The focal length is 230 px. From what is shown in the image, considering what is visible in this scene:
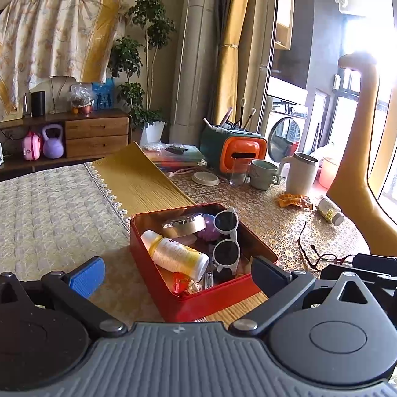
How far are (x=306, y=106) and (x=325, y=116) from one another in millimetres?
531

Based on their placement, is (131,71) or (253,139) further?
(131,71)

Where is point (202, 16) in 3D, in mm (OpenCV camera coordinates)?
(72, -1428, 1374)

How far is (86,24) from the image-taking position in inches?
49.00

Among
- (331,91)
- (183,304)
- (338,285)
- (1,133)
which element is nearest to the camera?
(338,285)

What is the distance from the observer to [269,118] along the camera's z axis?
6.083ft

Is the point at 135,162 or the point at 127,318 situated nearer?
the point at 127,318

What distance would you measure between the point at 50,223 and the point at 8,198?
0.191 m

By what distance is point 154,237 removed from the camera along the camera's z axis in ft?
1.111

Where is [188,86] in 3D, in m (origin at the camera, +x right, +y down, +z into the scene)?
(-0.065, -0.905, 1.690)

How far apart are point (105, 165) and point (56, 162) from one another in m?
1.090

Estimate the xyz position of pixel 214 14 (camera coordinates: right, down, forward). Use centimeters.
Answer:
(16.7, -146.7, 138.2)

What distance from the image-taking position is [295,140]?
2.187m

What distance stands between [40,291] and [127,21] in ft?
6.681

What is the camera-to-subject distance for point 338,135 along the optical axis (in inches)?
98.29

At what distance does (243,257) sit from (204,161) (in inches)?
17.75

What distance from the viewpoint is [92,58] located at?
1.421 metres

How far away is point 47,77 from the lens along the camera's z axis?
1.298 meters

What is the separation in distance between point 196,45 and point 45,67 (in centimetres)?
118.6

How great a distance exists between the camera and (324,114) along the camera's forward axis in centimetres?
238.2

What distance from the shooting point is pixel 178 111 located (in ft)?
5.962

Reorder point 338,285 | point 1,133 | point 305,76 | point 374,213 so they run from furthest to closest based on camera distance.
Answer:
point 305,76, point 1,133, point 374,213, point 338,285

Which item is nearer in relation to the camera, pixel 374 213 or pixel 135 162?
pixel 135 162
